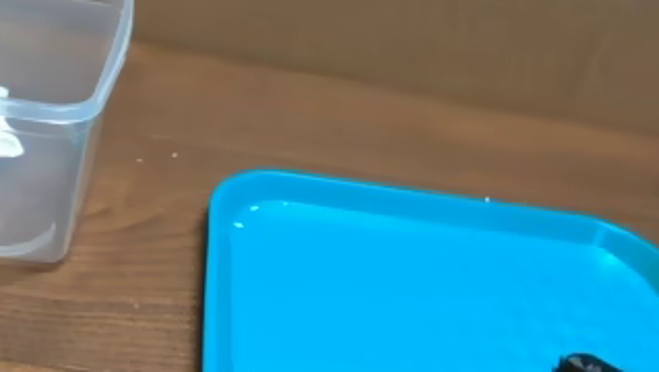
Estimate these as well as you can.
### Where along the depth axis is the bare teal tray at (x=436, y=327), counting from the camera? (in inches) Digits only.
14.8

### The surface at (x=341, y=327) closer than 10in to the lens?
No.

### How much distance lies between the surface at (x=507, y=153) and the bare teal tray at (x=436, y=327), point to point? (in inches) Digits only.
9.9

### Tell me how far into the scene the surface at (x=507, y=153) sits, measured from the camera. (in inches) Digits only.
23.1

### Need to know the nearer one: the surface at (x=348, y=288) or the surface at (x=383, y=50).
surface at (x=348, y=288)

### which one is more distant the surface at (x=476, y=333) or the surface at (x=585, y=242)
surface at (x=585, y=242)

